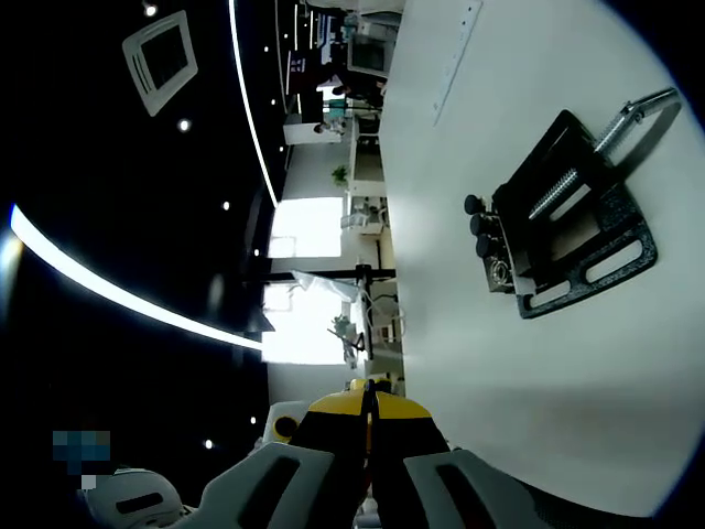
[request] Can you tell me whether the surface at (332, 374) or the surface at (503, 298) is closer to the camera?
[reply] The surface at (503, 298).
[request] If I'm looking through this camera, how far away is the surface at (367, 257)?
[reply] 14.7 feet.
[request] How far back is the surface at (285, 249) relative to the surface at (484, 338), as seen by the camera?
[reply] 13.5 feet.
[request] The surface at (284, 249) — depth?
[reply] 14.4 feet.
